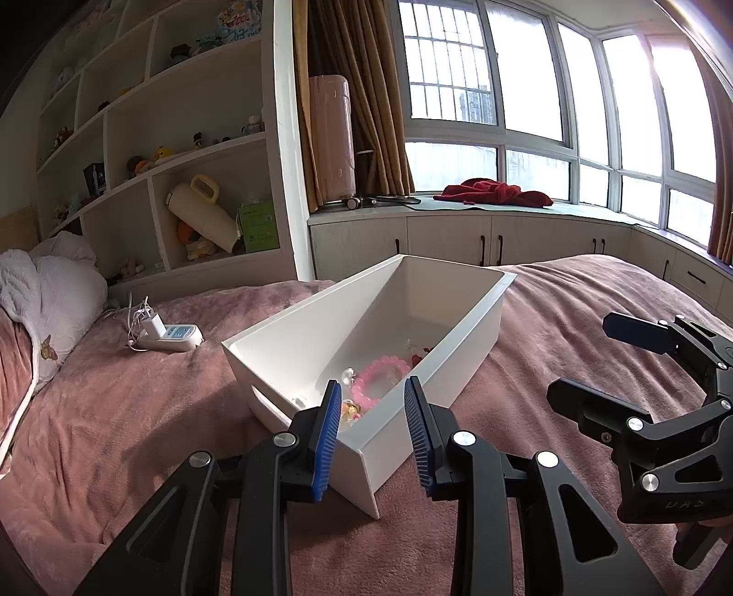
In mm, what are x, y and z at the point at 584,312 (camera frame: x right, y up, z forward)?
(351, 7, 362)

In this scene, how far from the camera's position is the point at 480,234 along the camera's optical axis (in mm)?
1024

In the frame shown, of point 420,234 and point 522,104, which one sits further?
point 522,104

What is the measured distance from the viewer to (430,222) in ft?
3.253

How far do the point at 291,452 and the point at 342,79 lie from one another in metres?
1.306

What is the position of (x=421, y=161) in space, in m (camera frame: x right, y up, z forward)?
(0.302, 0.904, 1.447)

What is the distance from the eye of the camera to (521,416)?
0.775ft

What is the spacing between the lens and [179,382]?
1.096 ft

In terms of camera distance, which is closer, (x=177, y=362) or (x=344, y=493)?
(x=344, y=493)

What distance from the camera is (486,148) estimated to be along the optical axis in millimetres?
1423

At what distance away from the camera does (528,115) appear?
1305 millimetres

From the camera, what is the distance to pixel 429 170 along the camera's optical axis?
1.478m

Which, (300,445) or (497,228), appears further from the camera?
(497,228)

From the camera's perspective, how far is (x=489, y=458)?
2.62 inches

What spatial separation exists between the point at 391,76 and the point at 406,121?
0.968ft

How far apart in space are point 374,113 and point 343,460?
1421 mm

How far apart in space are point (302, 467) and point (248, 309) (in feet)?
1.588

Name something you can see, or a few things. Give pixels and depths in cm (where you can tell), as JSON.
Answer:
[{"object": "white rectangular bin", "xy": [293, 362], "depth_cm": 30.0}, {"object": "pink bead bracelet", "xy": [383, 374]}]
